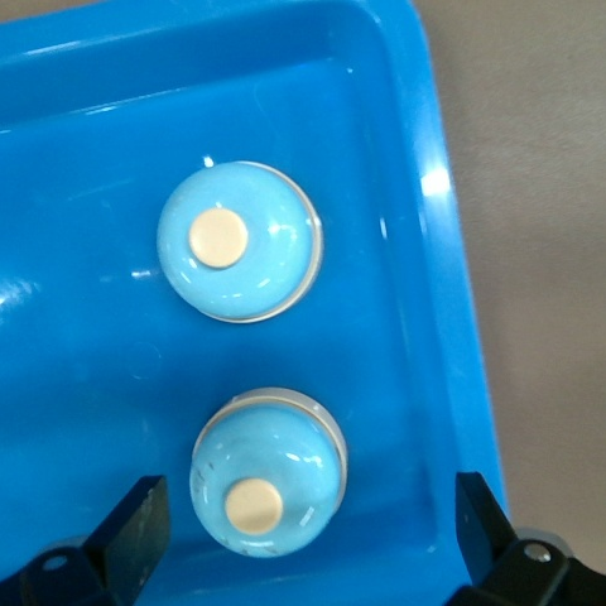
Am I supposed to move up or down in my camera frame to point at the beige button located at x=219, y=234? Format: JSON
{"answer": "up"}
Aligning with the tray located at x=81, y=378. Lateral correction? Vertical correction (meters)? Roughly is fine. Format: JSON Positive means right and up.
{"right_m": -0.10, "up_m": 0.02}
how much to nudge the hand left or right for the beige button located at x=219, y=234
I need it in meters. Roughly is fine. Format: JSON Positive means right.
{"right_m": -0.03}
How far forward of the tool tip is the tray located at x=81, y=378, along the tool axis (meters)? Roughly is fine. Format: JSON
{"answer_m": 0.05}
